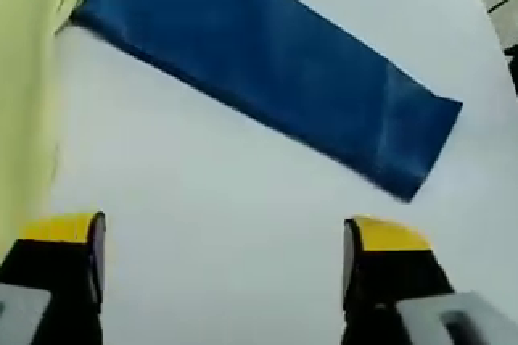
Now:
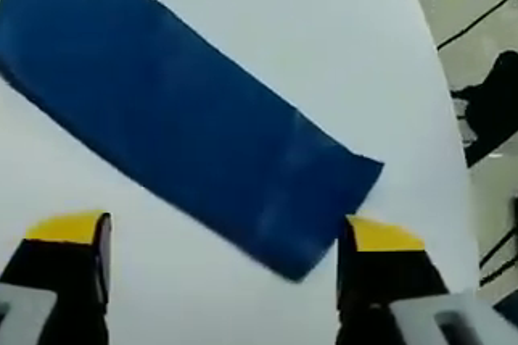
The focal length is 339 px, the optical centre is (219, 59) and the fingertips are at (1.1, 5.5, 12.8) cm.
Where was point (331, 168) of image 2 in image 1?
[421, 108]
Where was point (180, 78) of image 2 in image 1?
[285, 36]
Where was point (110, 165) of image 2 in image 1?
[245, 116]
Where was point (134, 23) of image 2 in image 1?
out of view
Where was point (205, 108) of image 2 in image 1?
[314, 61]
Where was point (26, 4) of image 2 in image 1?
out of view
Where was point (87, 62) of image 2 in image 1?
[201, 26]
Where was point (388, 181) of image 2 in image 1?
[464, 120]
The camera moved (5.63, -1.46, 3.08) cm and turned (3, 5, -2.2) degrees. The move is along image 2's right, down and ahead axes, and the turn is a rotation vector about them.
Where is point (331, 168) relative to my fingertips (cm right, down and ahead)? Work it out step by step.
Match in image 1: (421, 108)
Lens distortion: too large to triangulate
Depth ≈ 18.7 cm
Right of the camera ≈ 6.7 cm
Down from the camera ≈ 6.5 cm
Offset = (right, down, depth) - fingertips = (6.7, 6.5, 18.7) - (1.1, 5.5, 12.8) = (5.6, 1.0, 5.9) cm
Between the fingers? no
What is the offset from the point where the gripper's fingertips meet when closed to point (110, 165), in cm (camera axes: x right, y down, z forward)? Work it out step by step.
Match in image 1: (245, 116)
Lens distortion: too large to triangulate
Depth ≈ 18.2 cm
Right of the camera ≈ -6.3 cm
Down from the camera ≈ 6.1 cm
Offset = (right, down, depth) - fingertips = (-6.3, 6.1, 18.2) - (1.1, 5.5, 12.8) = (-7.4, 0.6, 5.4) cm
Between the fingers? no
